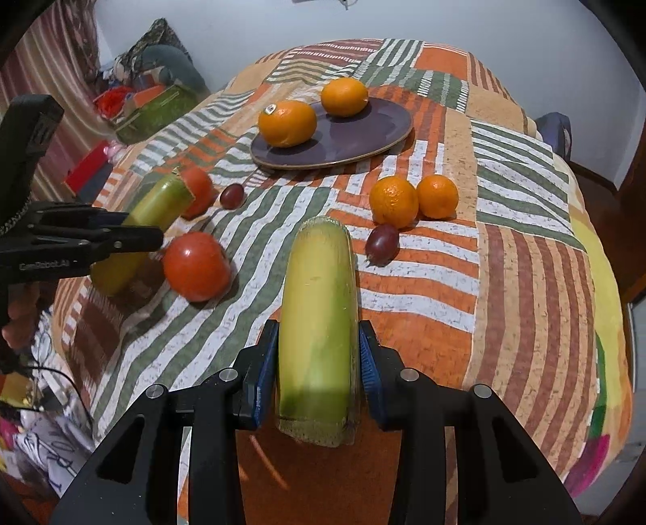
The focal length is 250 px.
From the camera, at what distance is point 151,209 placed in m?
0.150

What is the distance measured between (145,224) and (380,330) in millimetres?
172

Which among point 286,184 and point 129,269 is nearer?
point 129,269

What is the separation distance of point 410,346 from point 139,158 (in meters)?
0.481

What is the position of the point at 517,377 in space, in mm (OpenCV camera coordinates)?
(114, 62, 96)

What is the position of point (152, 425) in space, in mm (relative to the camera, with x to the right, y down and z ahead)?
(-46, 45, 49)

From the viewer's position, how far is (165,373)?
4.69 inches

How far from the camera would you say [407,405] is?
66 millimetres

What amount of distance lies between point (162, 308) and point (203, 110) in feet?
1.469

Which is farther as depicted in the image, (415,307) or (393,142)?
(393,142)

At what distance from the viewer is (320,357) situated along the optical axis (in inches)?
3.38

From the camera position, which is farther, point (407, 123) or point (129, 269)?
point (407, 123)

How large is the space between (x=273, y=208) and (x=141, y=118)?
149.2 cm

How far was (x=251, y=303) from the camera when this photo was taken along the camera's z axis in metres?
0.151

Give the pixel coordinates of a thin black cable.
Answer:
[72,383]

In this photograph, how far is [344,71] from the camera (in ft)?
1.186

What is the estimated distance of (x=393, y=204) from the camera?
15.5 cm

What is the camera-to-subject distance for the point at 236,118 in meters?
0.343
